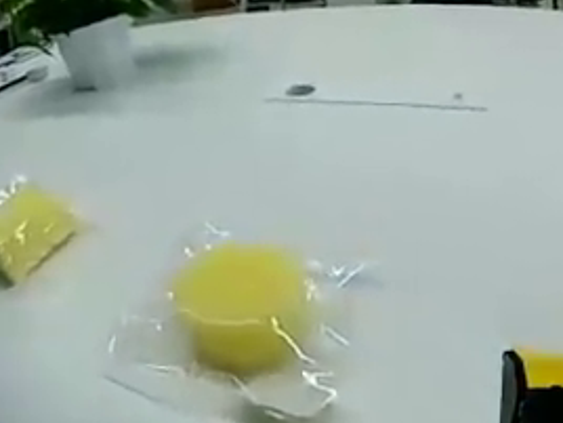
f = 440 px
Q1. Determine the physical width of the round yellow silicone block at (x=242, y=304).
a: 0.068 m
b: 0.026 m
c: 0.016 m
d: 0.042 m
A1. a: 0.068 m

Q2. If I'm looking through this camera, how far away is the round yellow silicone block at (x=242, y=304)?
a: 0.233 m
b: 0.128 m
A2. a: 0.233 m

